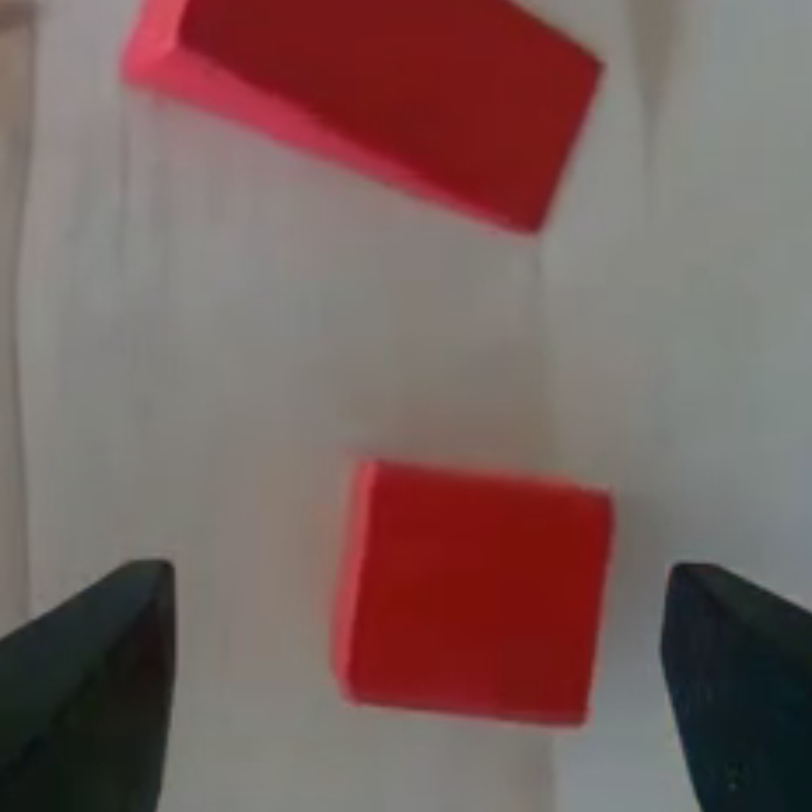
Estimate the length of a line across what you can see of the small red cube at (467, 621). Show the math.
Actual span ≈ 3.1 cm
Opposite edges: (457, 716), (485, 473)
Span in pixels = √((485 - 457)² + (716 - 473)²) = 245 px
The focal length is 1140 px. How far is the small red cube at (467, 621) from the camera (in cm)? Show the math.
Distance = focal length × actual span / span in pixels = 1140 × 3.1 / 245 = 14.4 cm
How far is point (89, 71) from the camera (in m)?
0.17
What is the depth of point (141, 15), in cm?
16.3
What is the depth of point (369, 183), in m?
0.17
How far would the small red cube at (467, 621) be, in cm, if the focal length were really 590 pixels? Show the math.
Distance = focal length × actual span / span in pixels = 590 × 3.1 / 245 = 7.5 cm
